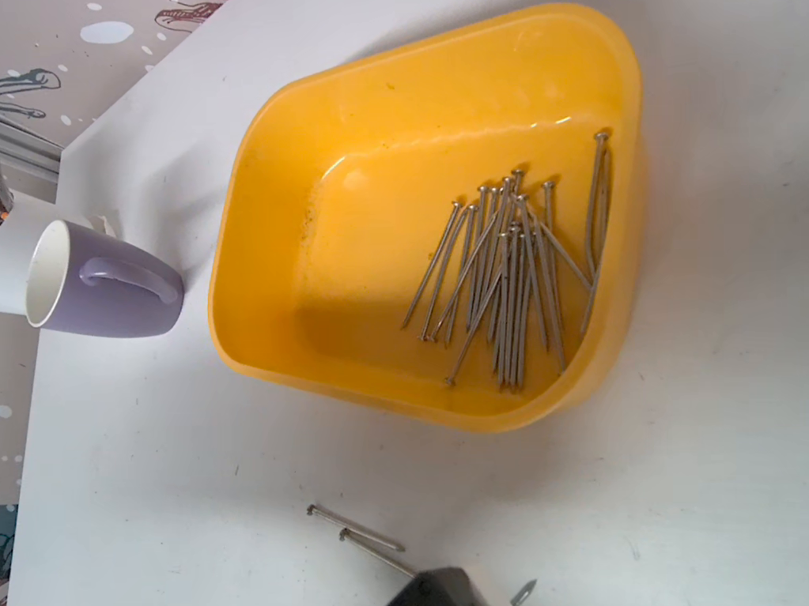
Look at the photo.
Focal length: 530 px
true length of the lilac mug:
0.124 m
